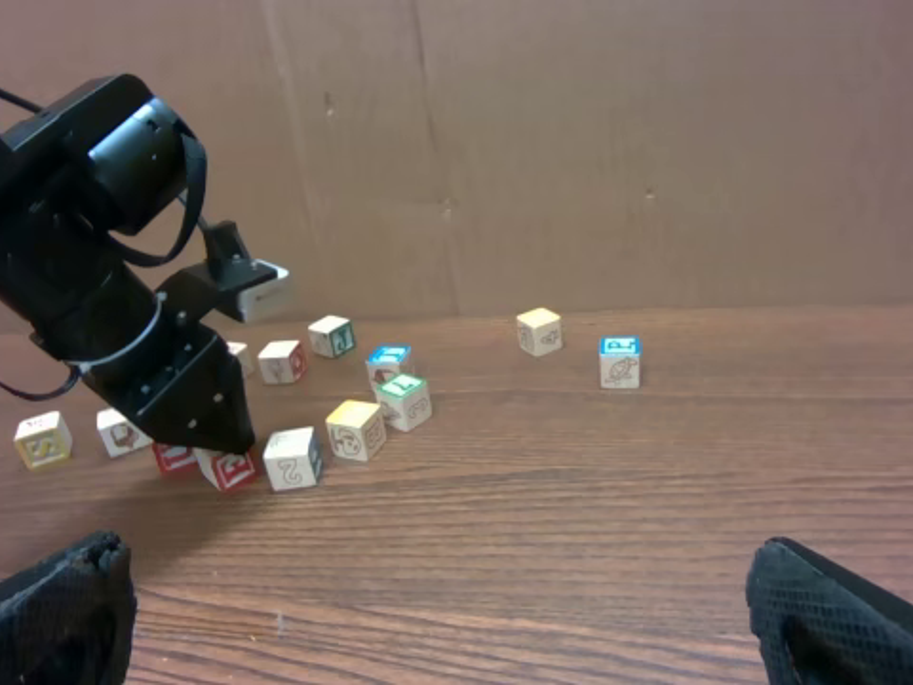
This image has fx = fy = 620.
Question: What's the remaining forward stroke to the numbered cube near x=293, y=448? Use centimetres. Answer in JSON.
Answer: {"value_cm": 27.4}

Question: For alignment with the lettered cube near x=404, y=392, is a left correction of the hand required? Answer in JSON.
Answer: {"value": true}

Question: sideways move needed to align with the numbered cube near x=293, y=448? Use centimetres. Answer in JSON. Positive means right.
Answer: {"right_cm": -11.0}

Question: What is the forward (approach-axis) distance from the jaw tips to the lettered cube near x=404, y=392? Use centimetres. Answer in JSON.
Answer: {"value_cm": 33.2}

